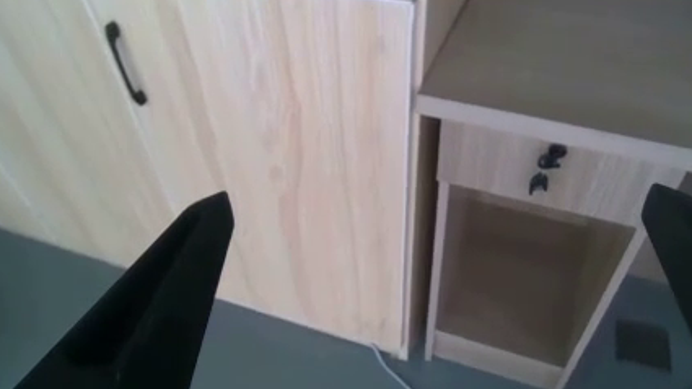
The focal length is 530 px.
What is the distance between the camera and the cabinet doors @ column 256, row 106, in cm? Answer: The depth is 73.3 centimeters.
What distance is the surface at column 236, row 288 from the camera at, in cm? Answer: Close to 109.9 centimeters.
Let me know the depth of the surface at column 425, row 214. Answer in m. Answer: The camera is 0.830 meters from the surface at column 425, row 214.
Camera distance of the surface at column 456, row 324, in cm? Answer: That's 104.2 centimeters.
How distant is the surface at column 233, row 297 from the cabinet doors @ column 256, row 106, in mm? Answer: Just about 525 millimeters.
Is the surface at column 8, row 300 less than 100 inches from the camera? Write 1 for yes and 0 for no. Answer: 1
